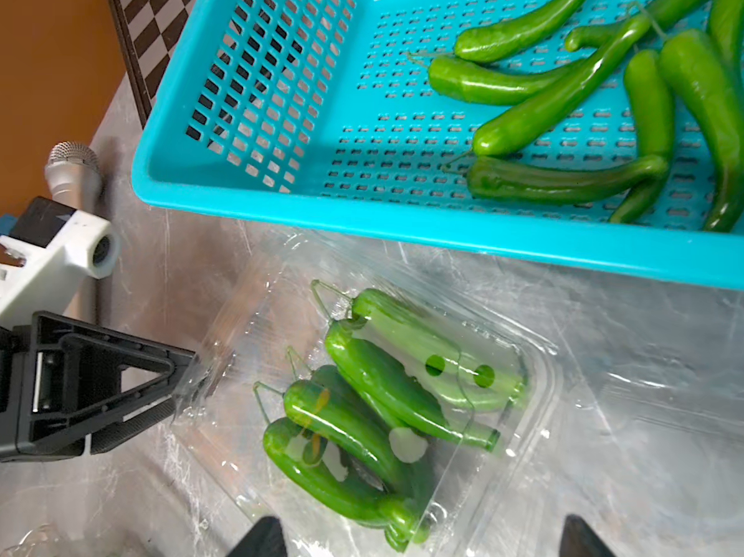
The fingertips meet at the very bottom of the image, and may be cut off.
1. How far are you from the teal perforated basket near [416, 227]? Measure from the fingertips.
9.5 cm
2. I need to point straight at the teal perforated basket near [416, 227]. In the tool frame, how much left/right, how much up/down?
0.2 cm to the left; 4.2 cm up
